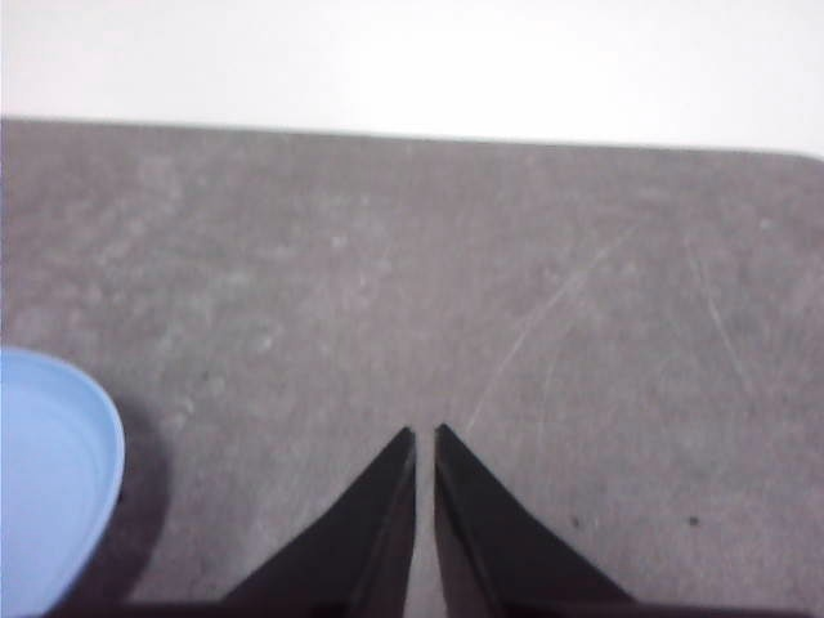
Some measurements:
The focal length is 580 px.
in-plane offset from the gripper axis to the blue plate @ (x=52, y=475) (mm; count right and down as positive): [-165, 92]
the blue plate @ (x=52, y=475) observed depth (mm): 259
